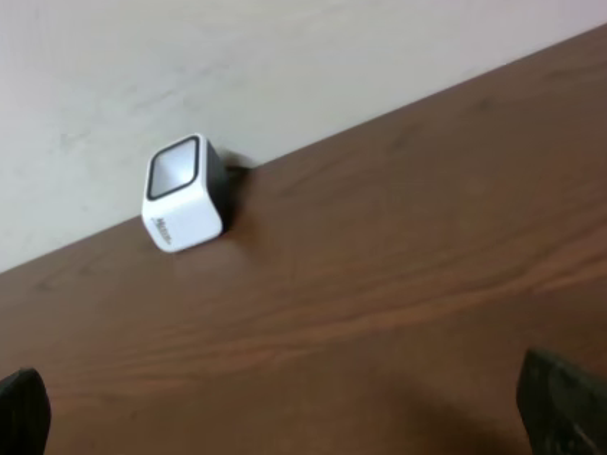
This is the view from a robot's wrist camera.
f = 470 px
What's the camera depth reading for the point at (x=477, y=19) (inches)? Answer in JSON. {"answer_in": 20.5}
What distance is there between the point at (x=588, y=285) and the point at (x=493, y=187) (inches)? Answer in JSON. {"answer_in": 4.9}
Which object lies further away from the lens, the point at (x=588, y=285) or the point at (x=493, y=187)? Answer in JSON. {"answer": "point at (x=493, y=187)"}
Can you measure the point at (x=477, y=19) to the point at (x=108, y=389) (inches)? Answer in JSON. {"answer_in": 20.8}
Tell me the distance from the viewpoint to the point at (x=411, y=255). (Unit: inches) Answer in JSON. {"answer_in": 14.2}
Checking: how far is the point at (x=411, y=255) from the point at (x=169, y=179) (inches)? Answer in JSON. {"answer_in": 11.7}
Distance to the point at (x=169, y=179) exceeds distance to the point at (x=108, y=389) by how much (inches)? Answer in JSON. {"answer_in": 5.3}
